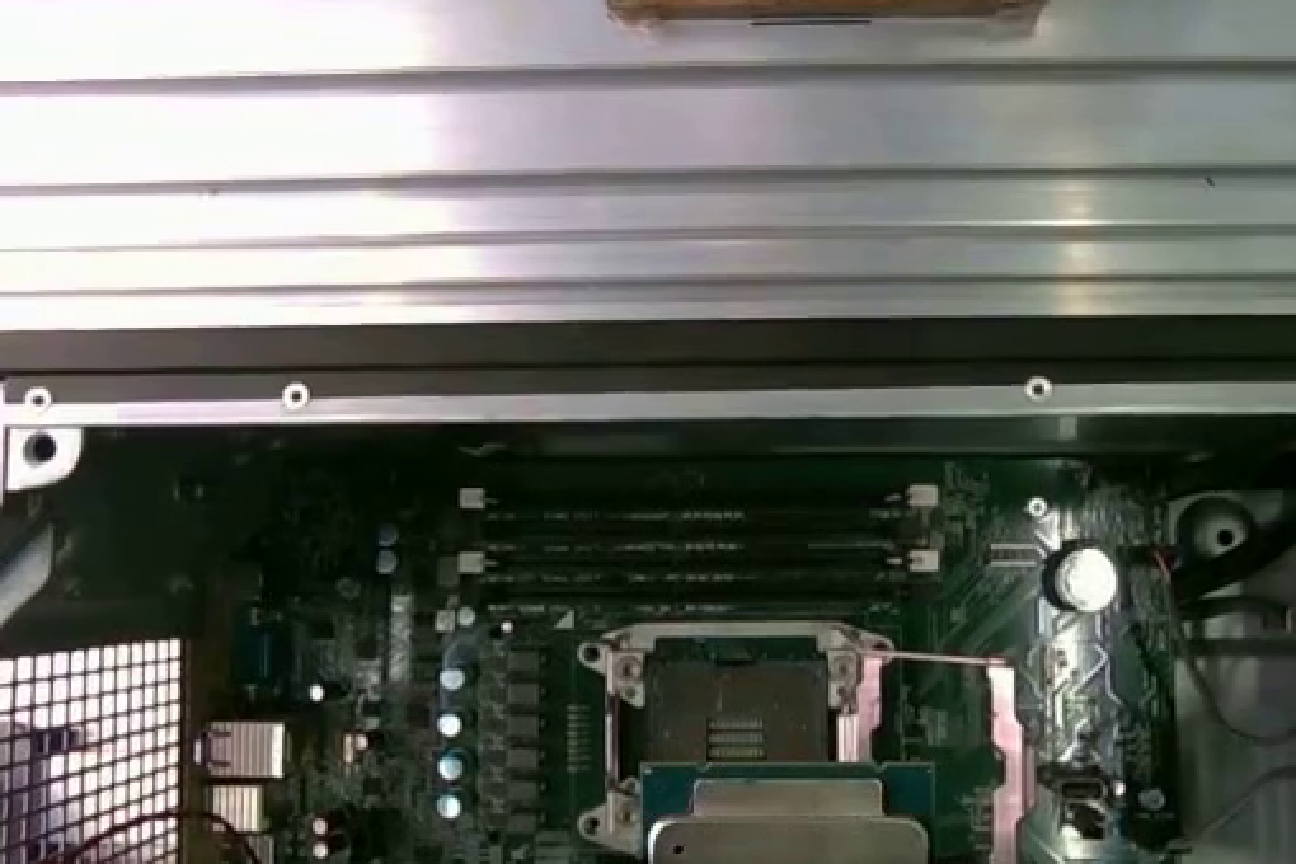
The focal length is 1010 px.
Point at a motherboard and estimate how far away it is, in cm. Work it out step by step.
Pixel: (481, 639)
Endpoints: (212, 725), (1172, 729)
Apparent span = sqrt((1172 - 212)^2 + (729 - 725)^2) = 960 px
True span: about 30.2 cm
Distance from the camera = focal length * true span / apparent span = 1010 * 30.2 / 960 = 31.8 cm
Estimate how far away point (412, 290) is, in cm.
36.3
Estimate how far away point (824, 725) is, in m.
0.32
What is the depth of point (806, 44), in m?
0.37
